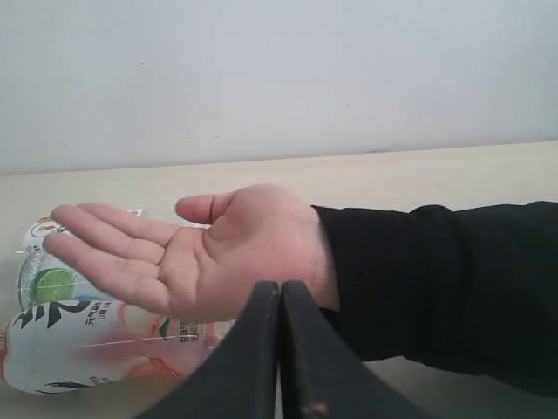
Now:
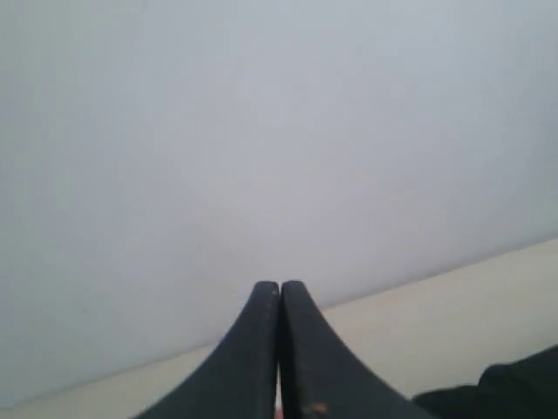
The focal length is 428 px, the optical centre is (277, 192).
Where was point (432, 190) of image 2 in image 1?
[405, 65]
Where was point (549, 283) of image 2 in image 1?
[480, 180]
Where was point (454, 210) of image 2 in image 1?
[418, 92]
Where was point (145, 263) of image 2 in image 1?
[76, 63]
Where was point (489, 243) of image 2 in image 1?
[437, 132]
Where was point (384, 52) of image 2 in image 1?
out of view
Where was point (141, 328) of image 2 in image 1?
[64, 134]
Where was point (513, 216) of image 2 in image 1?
[469, 112]
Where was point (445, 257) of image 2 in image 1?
[392, 137]
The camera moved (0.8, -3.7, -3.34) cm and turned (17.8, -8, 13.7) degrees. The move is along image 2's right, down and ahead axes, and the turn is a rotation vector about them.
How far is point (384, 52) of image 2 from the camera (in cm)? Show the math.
Match in image 1: out of view, so can't triangulate
Estimated depth ≈ 62.1 cm
